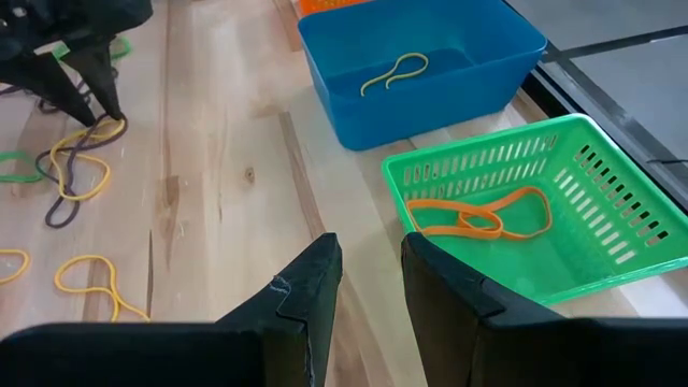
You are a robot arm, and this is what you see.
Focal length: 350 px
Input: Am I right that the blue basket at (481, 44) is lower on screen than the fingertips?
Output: No
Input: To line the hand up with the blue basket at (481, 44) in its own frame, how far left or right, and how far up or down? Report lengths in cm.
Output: Right: 12.9 cm, up: 6.9 cm
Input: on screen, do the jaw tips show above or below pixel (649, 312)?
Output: Above
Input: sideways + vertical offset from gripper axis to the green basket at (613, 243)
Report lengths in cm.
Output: Right: 16.8 cm, down: 5.8 cm
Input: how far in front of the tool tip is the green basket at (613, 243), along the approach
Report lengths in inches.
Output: 4.2 in
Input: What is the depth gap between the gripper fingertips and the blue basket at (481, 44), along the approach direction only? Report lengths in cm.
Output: 28.6 cm
